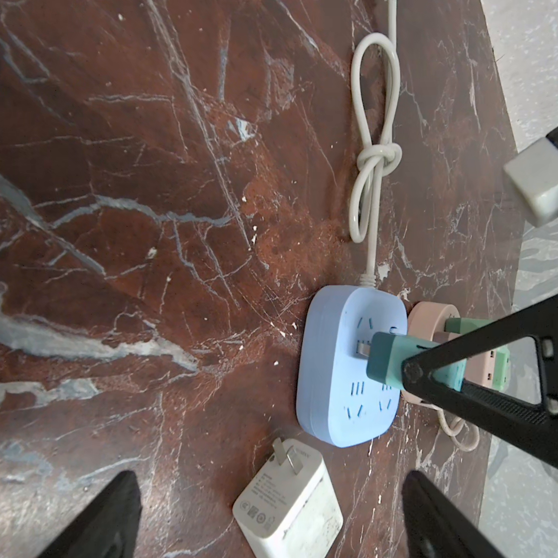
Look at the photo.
Left or right: where is the blue power strip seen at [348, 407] relative to the jaws?
1. left
2. right
2
How much reach is still needed along the approach axis to get level with the blue power strip?
1. 52 mm
2. 366 mm
3. 191 mm
4. 100 mm
4
What offset, measured in the gripper's frame, separates the fingertips from the white charger seen at [288, 514]?
1. right 9 mm; up 85 mm; forward 49 mm
2. right 9 mm; down 85 mm; forward 49 mm
2
